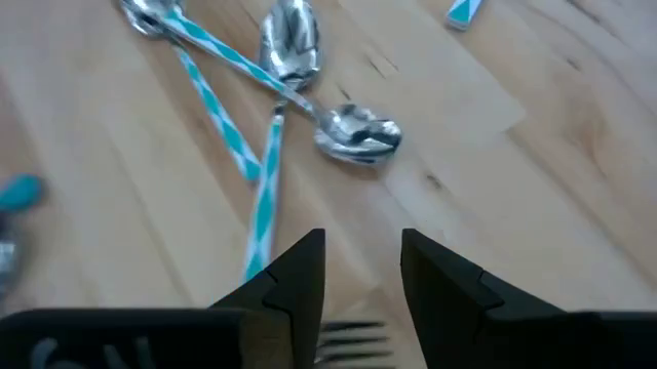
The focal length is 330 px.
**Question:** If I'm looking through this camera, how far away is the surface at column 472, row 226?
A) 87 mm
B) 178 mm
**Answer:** B)

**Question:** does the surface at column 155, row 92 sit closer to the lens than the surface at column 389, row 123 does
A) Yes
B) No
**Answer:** B)

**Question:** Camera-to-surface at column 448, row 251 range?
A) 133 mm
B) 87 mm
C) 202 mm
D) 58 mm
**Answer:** B)

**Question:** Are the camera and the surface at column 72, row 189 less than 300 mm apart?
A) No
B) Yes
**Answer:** B)

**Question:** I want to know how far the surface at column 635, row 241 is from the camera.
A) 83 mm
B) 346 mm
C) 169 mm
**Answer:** C)

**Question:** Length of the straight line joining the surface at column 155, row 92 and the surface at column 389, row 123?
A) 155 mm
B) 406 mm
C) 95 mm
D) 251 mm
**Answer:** A)

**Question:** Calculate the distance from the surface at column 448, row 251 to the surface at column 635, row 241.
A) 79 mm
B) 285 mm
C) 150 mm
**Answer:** C)

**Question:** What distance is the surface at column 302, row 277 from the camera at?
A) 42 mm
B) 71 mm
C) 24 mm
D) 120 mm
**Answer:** B)

